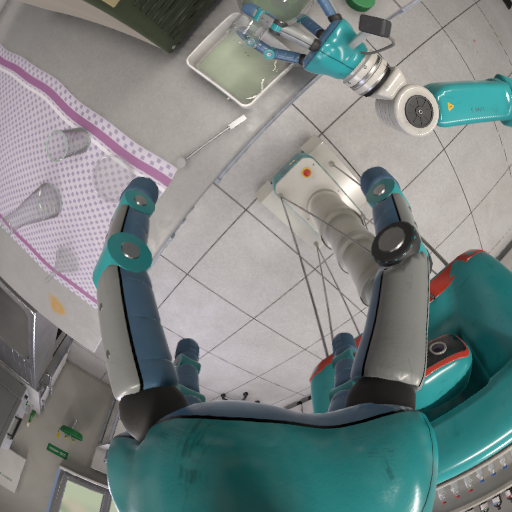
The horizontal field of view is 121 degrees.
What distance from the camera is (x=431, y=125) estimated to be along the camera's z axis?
20.8cm

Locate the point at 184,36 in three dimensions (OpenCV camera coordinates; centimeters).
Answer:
(-11.4, -34.9, 26.2)

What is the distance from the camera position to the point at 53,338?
1.06 m

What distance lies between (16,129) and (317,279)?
1677 millimetres

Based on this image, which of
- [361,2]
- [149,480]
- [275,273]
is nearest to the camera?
[149,480]

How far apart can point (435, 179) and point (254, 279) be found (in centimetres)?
139.4

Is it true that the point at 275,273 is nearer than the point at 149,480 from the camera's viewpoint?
No

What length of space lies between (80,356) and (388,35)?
11.075 ft

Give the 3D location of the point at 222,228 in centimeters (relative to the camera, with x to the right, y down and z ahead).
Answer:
(-19.7, -16.2, 141.5)

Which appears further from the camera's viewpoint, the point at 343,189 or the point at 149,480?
the point at 343,189

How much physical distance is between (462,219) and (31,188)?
229.2cm

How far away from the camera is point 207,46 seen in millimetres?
259

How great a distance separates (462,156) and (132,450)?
1917 mm

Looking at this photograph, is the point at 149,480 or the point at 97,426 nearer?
the point at 149,480

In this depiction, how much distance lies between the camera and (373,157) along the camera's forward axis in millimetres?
1184

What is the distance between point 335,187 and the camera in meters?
1.05

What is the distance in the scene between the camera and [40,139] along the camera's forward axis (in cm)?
32.3

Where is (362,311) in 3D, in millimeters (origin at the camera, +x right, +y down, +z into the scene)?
(845, 441, 1768)

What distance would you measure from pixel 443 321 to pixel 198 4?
58.9cm

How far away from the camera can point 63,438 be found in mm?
1571

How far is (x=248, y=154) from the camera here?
119.8cm

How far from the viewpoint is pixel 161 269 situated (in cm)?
156.5

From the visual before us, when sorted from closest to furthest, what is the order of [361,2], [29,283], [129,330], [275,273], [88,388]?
1. [129,330]
2. [361,2]
3. [29,283]
4. [275,273]
5. [88,388]
